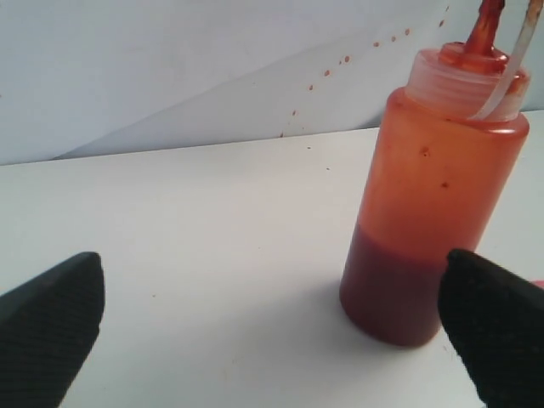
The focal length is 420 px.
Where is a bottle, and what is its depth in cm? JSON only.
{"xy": [444, 159], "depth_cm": 20.1}
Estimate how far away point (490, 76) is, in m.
0.191
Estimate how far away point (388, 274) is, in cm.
24.3
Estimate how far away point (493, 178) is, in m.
0.204
